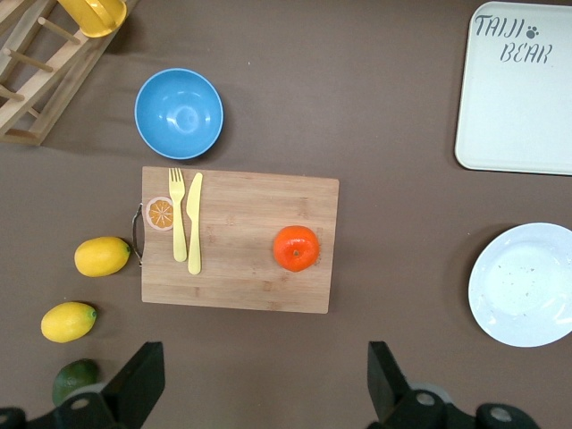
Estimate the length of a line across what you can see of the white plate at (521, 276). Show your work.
Real size ≈ 21.9 cm
Opposite edges: (520, 225), (520, 346)
Apparent size = 346 − 225 = 121 px
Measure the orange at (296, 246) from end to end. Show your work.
Real size ≈ 7.2 cm
Opposite edges: (296, 225), (296, 271)
Apparent size = 271 − 225 = 46 px
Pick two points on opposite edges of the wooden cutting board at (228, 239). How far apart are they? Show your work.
Real size ≈ 32.2 cm
Opposite edges: (144, 234), (333, 246)
Apparent size = √((333 − 144)² + (246 − 234)²) = 189 px
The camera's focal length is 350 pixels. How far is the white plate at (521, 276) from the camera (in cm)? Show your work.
Depth = focal length × real size ÷ apparent size = 350 × 21.9 ÷ 121 = 63.3 cm
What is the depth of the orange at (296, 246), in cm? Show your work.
Depth = focal length × real size ÷ apparent size = 350 × 7.2 ÷ 46 = 54.8 cm
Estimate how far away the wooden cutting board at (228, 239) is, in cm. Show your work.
Depth = focal length × real size ÷ apparent size = 350 × 32.2 ÷ 189 = 59.6 cm
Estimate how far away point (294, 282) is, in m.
0.603
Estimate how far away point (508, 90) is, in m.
0.571
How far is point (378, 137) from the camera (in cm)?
58.0
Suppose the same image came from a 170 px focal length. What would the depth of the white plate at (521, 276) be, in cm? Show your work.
Depth = focal length × real size ÷ apparent size = 170 × 21.9 ÷ 121 = 30.8 cm
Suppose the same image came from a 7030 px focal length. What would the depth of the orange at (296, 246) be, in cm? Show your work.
Depth = focal length × real size ÷ apparent size = 7030 × 7.2 ÷ 46 = 1100.3 cm
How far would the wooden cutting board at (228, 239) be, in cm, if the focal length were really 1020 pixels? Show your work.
Depth = focal length × real size ÷ apparent size = 1020 × 32.2 ÷ 189 = 173.8 cm
